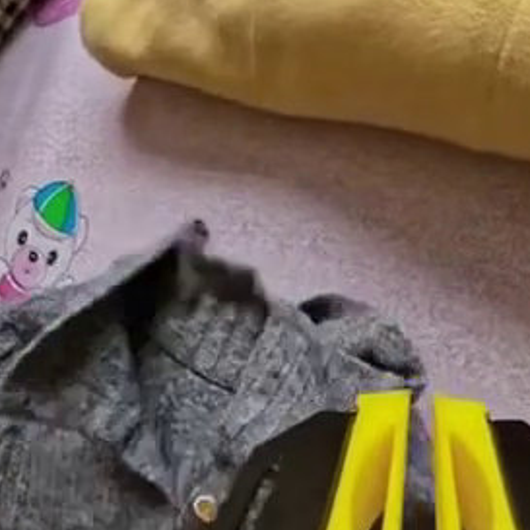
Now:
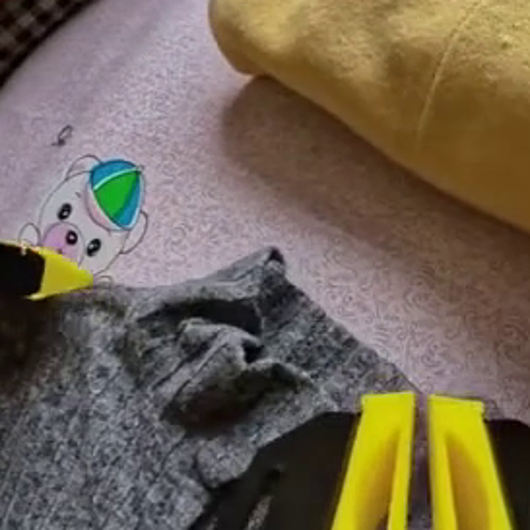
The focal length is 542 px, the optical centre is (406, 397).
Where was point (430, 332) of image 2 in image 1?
[311, 225]
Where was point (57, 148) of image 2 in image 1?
[1, 191]
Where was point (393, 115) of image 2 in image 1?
[233, 72]
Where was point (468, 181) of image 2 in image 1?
[300, 101]
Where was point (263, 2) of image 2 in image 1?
[117, 20]
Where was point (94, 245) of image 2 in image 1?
[51, 256]
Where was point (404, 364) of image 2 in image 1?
[299, 259]
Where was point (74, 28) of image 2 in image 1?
out of view
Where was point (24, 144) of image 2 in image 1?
out of view
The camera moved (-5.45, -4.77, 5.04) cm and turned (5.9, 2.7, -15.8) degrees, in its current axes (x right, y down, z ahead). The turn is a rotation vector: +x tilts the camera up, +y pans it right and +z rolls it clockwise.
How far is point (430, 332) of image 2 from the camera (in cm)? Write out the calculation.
Match in image 1: (311, 225)
Lens distortion: too large to triangulate
Depth by eye ~ 25.5 cm
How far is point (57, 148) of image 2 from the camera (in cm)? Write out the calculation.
Match in image 1: (1, 191)
Lens distortion: too large to triangulate
Depth by eye ~ 35.4 cm
